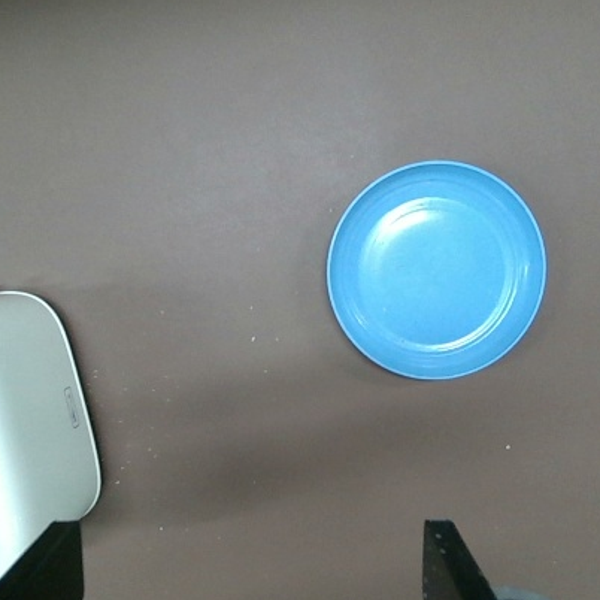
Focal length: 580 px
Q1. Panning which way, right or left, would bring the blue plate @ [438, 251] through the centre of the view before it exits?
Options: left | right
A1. right

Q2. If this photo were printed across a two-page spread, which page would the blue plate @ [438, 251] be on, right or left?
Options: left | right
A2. right

